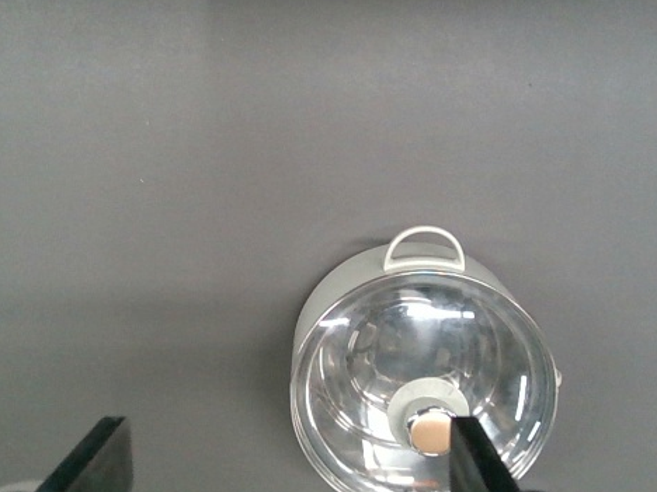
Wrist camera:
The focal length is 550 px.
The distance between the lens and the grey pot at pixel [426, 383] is 46cm.
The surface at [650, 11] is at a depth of 55cm.
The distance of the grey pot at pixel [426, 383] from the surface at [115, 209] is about 37cm.
